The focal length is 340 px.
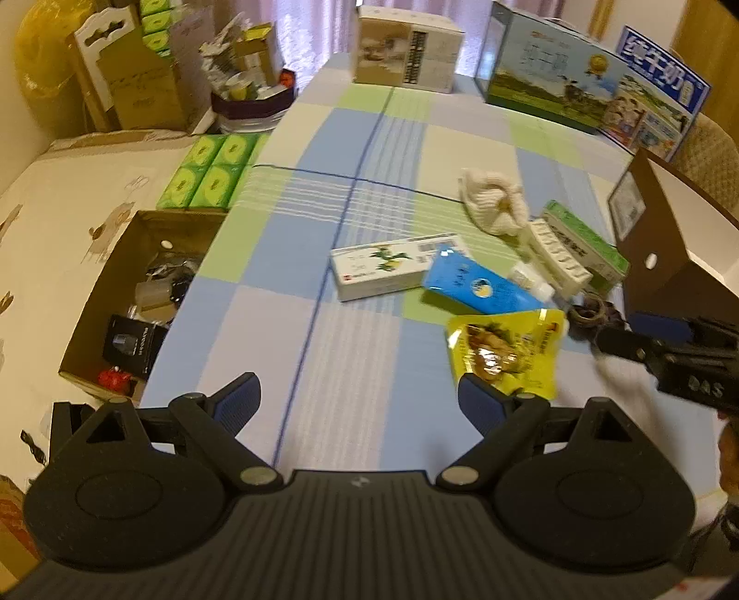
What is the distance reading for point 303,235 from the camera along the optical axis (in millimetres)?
334

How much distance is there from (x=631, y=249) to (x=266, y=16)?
1.632 m

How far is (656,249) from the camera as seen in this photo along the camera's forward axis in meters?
0.278

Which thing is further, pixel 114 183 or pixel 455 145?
pixel 114 183

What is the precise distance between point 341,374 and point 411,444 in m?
0.076

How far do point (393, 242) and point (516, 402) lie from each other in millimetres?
221

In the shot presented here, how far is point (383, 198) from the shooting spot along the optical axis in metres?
0.375

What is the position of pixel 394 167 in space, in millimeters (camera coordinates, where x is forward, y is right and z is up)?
(408, 41, 158)

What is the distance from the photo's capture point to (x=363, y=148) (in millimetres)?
424

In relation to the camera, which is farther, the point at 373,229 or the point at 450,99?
the point at 450,99

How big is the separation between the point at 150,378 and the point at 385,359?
0.195 m

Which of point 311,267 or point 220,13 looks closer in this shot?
point 311,267

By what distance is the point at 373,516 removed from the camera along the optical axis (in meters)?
0.050

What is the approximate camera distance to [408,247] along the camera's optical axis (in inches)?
11.98

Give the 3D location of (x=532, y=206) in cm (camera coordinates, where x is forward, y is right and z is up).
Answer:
(39.7, 22.1, 11.5)

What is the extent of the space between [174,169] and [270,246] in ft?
2.253

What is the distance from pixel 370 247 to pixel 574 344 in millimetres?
222

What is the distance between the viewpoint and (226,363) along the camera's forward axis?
0.255m

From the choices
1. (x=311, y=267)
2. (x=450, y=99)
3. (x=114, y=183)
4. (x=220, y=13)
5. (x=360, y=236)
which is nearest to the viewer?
(x=311, y=267)

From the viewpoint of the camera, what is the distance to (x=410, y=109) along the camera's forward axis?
0.498 m

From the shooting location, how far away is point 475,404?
124 millimetres

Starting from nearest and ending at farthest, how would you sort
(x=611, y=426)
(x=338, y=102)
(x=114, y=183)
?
(x=611, y=426), (x=338, y=102), (x=114, y=183)

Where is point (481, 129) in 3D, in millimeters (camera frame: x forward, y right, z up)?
(490, 196, 269)
